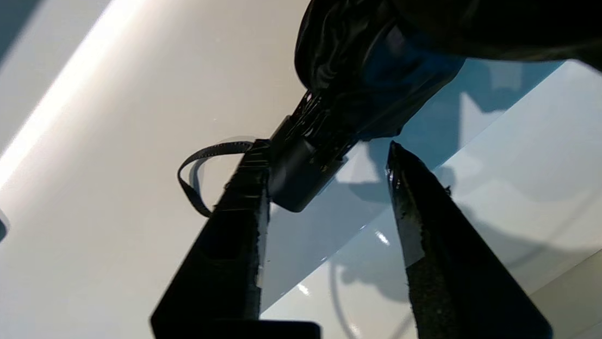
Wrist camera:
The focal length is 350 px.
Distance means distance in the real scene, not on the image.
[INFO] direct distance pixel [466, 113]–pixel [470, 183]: 14 centimetres
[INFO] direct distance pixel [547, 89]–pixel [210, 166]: 28 centimetres
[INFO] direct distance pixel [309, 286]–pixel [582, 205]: 26 centimetres
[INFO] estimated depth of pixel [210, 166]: 23 centimetres
